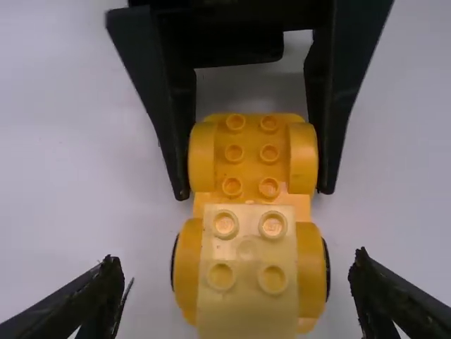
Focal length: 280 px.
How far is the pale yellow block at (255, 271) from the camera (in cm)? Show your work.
Physical span ~ 3.3 cm
Edges: (199, 271), (297, 271)
Span in the image = 297 - 199 = 98 px
Depth = focal length * physical span / span in the image = 280 * 3.3 / 98 = 9.4 cm
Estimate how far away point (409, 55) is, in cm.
17.2
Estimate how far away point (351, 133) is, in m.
0.154
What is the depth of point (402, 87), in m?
0.163
